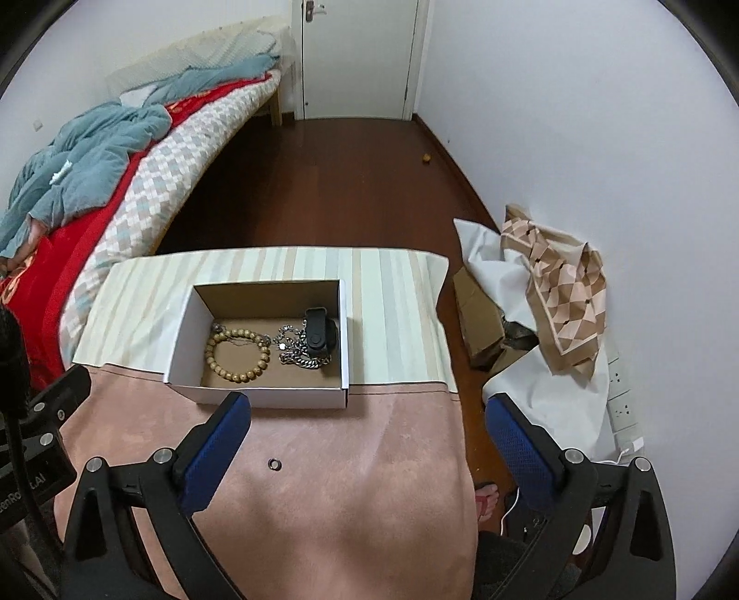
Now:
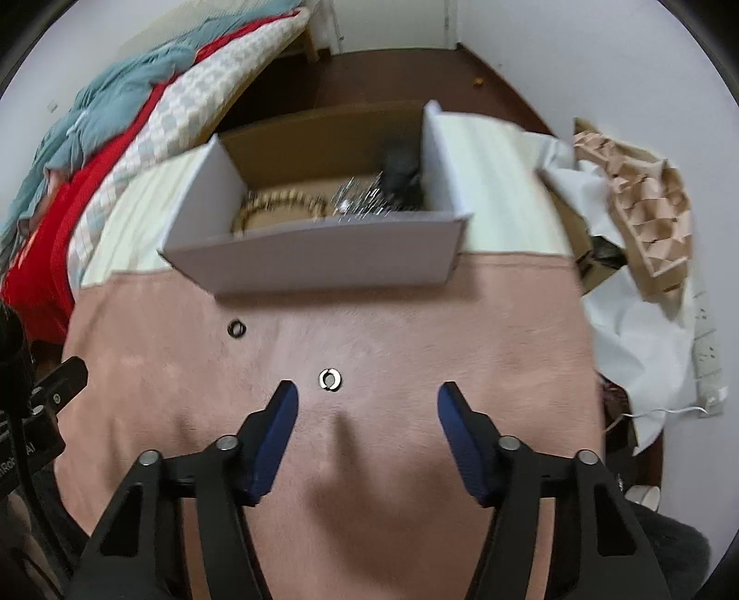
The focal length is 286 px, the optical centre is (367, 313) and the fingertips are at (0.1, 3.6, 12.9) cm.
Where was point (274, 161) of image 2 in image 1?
[234, 306]
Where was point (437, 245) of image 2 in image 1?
[334, 396]
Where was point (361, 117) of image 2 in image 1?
[296, 284]
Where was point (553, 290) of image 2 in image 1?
[423, 407]
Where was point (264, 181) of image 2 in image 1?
[227, 316]
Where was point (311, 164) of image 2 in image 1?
[260, 310]
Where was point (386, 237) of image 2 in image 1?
[302, 395]
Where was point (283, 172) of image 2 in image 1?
[240, 312]
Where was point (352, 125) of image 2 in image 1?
[289, 291]
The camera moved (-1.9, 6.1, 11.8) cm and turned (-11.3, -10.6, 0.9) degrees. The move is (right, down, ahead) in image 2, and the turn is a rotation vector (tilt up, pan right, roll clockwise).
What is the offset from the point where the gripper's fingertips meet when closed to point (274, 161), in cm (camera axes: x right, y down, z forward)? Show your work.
Same point in image 1: (234, 306)
Lens distortion: too large to triangulate
Depth ≈ 21.5 cm
Right of the camera ≈ -8.1 cm
Down from the camera ≈ -13.4 cm
From the fingertips = (right, down, depth) - fingertips = (-8.1, -13.4, 21.5) - (0.1, 3.6, 12.9) = (-8.2, -17.0, 8.6) cm
Would closing now pinch that exact spot? no
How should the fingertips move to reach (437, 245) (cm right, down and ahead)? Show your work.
Same point in image 1: (334, 396)
Lens distortion: too large to triangulate
Depth ≈ 14.4 cm
Right of the camera ≈ 3.7 cm
Down from the camera ≈ -3.6 cm
From the fingertips = (right, down, depth) - fingertips = (3.7, -3.6, 14.4) - (0.1, 3.6, 12.9) = (3.6, -7.2, 1.5) cm
Would closing now pinch that exact spot? no
